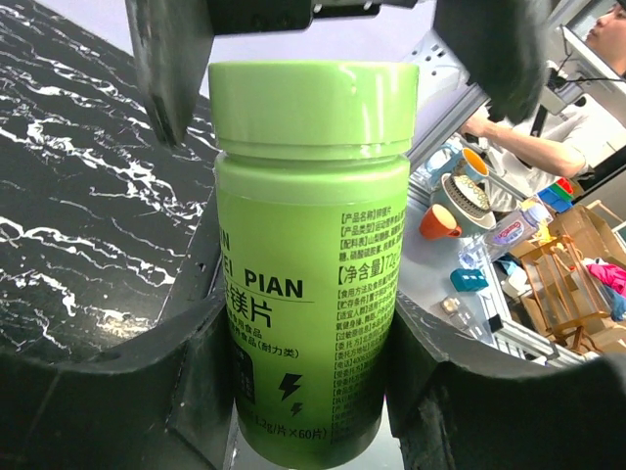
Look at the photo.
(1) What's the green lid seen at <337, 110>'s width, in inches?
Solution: 0.7 in wide.
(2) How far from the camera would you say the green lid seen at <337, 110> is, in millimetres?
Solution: It's about 72 mm away.
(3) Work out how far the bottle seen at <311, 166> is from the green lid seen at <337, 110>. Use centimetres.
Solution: About 1.2 cm apart.
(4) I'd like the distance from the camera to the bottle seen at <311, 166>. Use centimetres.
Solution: 7.7 cm.
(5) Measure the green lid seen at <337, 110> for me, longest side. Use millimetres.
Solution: I make the green lid seen at <337, 110> about 45 mm.
